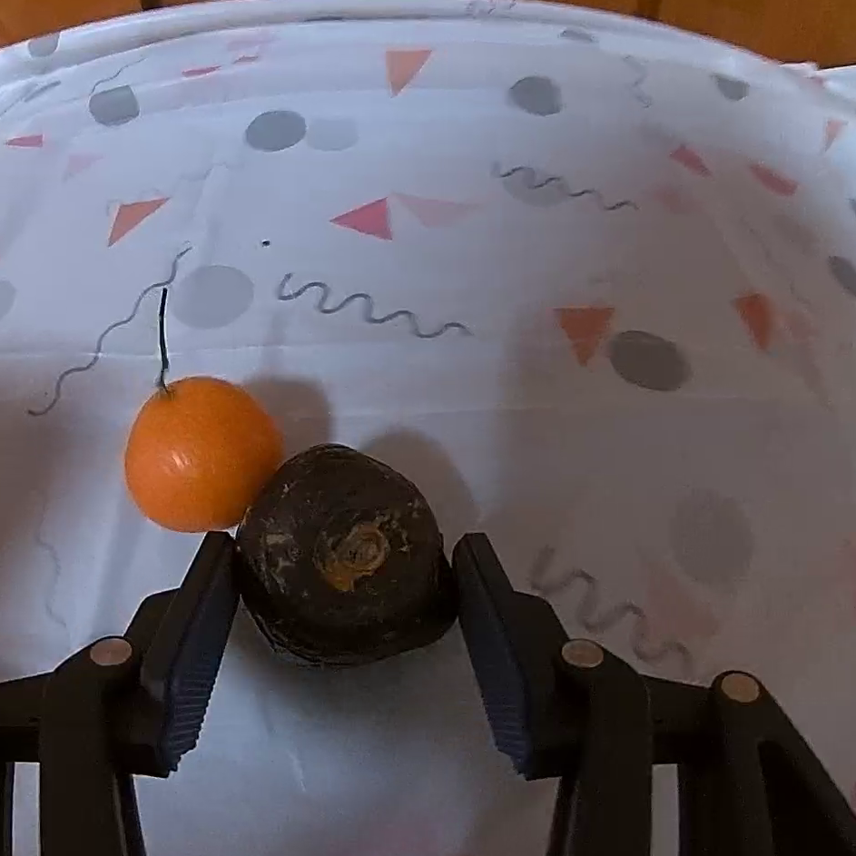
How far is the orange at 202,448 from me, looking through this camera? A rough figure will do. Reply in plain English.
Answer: 125 mm or so.
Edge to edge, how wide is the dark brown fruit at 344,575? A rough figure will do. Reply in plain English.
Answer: I'd put it at 44 mm.
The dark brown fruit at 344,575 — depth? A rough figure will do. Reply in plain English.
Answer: It's roughly 107 mm from the lens.
